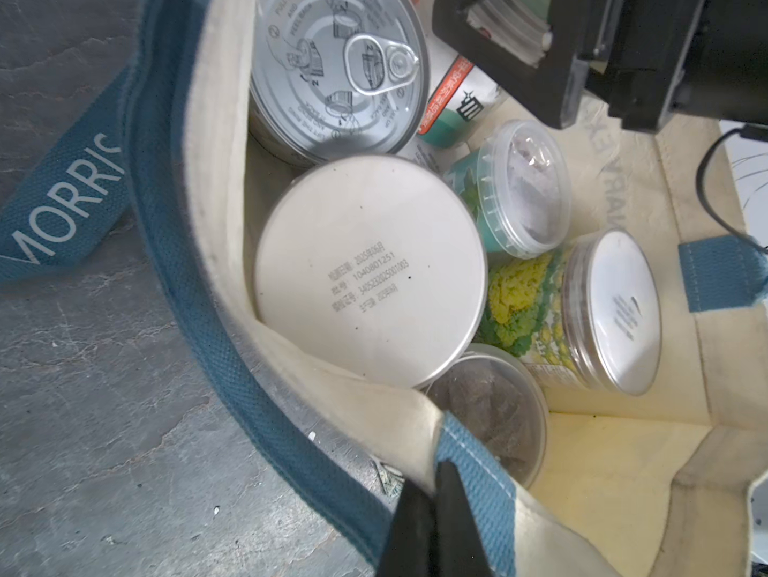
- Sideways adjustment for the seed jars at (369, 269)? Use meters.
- left: 0.021 m
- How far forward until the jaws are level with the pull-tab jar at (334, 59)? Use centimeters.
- 10.2 cm
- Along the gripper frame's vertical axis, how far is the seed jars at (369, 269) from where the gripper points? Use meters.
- up: 0.031 m
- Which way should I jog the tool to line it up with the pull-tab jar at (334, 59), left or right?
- left
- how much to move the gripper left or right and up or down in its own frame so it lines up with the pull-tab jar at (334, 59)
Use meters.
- left: 0.038 m, up: 0.094 m
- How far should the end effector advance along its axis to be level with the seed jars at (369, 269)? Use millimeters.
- 52 mm
